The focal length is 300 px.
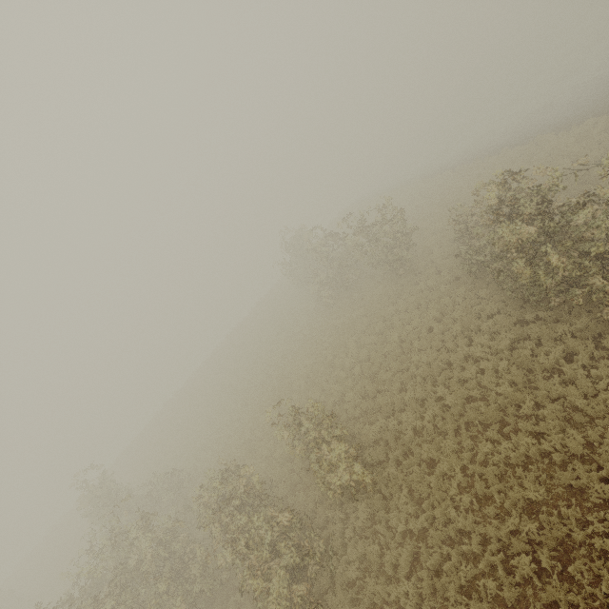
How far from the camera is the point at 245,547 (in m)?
10.3

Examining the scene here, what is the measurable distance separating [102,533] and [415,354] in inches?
839

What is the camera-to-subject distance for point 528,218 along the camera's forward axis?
10484mm

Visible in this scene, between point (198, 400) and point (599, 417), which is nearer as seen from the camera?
point (599, 417)

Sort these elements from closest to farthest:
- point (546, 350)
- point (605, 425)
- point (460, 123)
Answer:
1. point (605, 425)
2. point (546, 350)
3. point (460, 123)

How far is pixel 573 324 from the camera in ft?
37.7

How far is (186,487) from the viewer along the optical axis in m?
21.9

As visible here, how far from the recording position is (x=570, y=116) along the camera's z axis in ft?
72.3

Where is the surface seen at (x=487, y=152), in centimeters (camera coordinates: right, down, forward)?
(1633, -1353, 2714)

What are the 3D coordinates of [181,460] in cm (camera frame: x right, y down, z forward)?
(-1043, 1316, 2577)

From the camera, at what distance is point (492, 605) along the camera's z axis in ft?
26.3

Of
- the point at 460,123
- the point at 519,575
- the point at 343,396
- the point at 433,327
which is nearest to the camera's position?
the point at 519,575

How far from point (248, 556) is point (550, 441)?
35.0 feet

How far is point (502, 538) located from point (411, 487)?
3.41m

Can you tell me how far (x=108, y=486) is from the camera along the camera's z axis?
1992 cm

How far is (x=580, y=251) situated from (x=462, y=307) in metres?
5.88

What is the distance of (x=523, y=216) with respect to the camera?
1063cm

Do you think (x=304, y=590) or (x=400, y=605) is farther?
(x=304, y=590)

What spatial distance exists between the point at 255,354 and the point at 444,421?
2087 centimetres

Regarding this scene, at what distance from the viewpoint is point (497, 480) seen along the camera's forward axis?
9758 millimetres

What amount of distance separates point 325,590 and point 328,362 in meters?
11.2

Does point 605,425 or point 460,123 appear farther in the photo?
point 460,123

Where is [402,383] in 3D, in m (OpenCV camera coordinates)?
(4.97, 3.96, 15.37)
